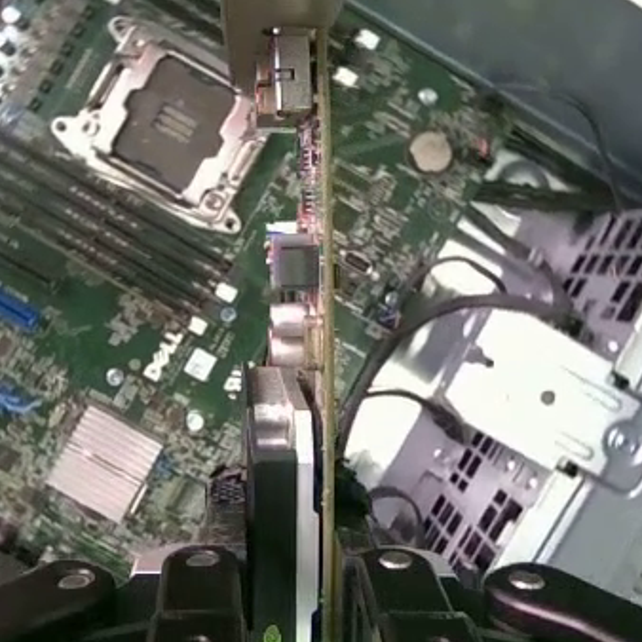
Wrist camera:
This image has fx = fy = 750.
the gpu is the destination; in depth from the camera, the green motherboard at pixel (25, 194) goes closer
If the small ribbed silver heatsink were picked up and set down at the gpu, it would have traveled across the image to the right.
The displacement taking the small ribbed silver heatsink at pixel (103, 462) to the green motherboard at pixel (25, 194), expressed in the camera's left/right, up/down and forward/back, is 1.5 inches to the left, 5.0 inches up and 0.1 inches forward.
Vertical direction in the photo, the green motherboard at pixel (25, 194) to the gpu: down.
